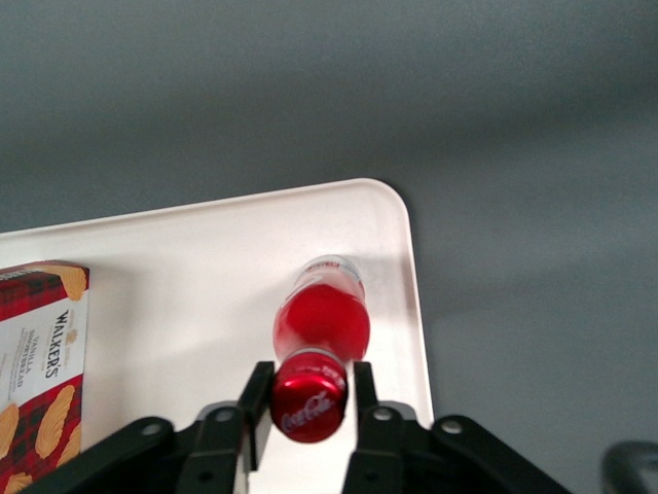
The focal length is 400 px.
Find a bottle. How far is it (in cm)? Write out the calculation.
Location: (321, 334)
Opposite edges: (275, 347), (365, 350)
Span in the image = sqrt((365 - 275)^2 + (350 - 347)^2) = 90 px
True span ≈ 4.1 cm
Depth = focal length * true span / span in the image = 400 * 4.1 / 90 = 18.2 cm
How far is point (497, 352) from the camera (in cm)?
31.8
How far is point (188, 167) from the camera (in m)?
0.312
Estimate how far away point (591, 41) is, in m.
0.296
